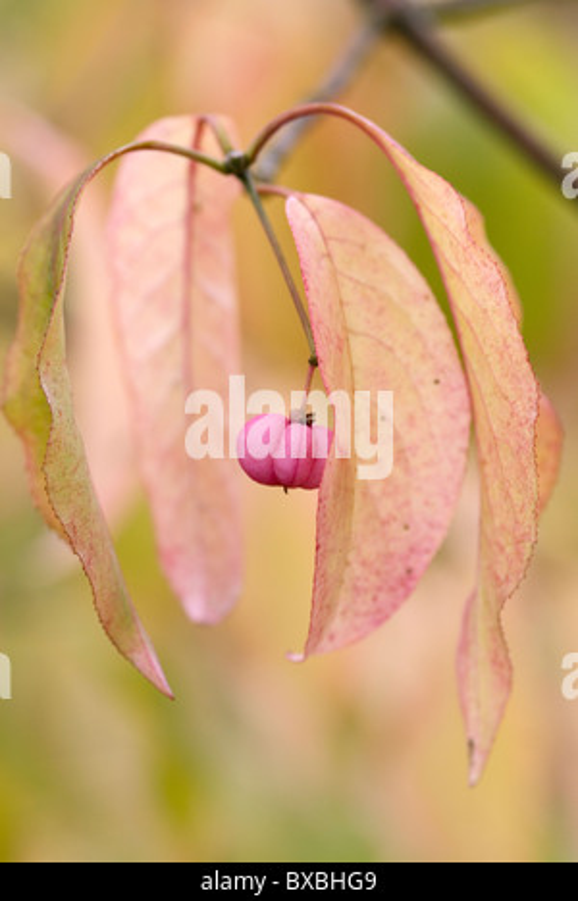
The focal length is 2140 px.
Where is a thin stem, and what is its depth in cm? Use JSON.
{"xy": [282, 262], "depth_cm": 27.8}
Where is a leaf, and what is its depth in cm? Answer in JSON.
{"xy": [490, 426], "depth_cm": 25.7}
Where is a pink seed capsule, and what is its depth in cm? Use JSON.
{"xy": [284, 451], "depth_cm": 26.9}
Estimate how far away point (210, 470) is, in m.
0.32
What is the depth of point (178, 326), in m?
0.32
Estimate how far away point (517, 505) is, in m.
0.25
